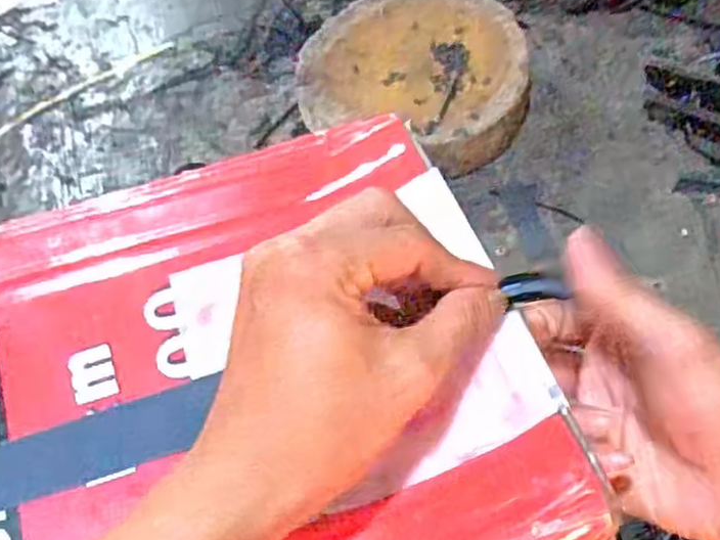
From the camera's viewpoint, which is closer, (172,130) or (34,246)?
(34,246)

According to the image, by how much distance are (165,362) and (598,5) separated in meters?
1.147

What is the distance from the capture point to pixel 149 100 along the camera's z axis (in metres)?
1.274

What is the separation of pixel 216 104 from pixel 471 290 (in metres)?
1.043

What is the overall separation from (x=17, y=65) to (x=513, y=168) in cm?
85.6

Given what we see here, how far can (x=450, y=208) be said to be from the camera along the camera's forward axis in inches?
13.54

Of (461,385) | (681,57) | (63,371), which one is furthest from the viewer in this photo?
(681,57)

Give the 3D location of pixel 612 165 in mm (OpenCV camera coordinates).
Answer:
(362, -150, 1085)

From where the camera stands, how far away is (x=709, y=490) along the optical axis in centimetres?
30.0

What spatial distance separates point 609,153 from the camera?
3.558 ft

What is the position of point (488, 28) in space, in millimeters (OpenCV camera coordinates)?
(197, -367, 1176)

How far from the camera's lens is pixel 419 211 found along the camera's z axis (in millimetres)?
346

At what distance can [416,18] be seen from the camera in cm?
123.6

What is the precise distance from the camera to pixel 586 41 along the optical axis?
49.05 inches

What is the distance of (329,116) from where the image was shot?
1.125 m

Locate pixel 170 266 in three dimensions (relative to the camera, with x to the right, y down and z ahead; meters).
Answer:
(-0.088, -0.001, 0.363)

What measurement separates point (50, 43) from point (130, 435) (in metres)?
1.225

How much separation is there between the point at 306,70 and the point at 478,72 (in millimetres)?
270

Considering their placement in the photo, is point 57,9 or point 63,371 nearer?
point 63,371

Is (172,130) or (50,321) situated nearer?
(50,321)

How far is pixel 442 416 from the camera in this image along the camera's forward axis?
30.1 cm

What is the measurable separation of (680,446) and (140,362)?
0.761 ft

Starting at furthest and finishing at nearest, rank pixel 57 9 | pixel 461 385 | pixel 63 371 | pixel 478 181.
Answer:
pixel 57 9
pixel 478 181
pixel 63 371
pixel 461 385
